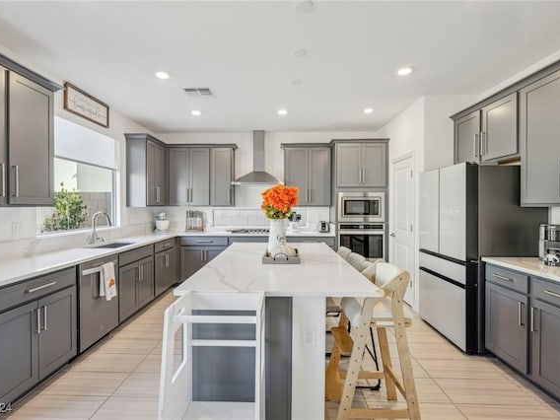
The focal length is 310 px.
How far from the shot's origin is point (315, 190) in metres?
5.28

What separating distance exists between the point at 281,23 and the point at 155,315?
3.43 metres

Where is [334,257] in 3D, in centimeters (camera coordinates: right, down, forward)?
(49, 43, 279)

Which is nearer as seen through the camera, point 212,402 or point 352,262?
point 212,402

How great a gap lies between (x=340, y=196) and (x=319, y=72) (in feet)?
7.61

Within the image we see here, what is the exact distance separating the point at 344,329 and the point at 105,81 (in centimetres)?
337

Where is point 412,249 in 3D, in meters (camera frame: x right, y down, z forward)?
(1.72, 0.52, 4.03)

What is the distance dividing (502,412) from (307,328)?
4.96 feet

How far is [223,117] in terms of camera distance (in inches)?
181

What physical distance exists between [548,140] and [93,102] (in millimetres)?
4567

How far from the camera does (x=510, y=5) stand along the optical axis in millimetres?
2052

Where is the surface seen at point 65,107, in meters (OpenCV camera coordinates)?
(-2.26, -1.07, 3.17)

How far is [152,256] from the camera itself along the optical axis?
4.06m

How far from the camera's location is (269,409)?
5.62 feet

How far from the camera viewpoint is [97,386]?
225 cm

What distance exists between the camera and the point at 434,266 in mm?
3290

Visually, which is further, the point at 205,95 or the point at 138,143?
the point at 138,143

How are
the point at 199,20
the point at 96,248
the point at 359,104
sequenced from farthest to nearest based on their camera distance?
the point at 359,104 → the point at 96,248 → the point at 199,20

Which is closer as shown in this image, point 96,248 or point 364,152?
point 96,248

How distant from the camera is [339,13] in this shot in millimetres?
2099

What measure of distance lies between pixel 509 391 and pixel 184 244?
4.30 meters

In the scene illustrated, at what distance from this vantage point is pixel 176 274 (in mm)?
4938

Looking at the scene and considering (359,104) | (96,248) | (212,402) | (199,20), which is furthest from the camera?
(359,104)
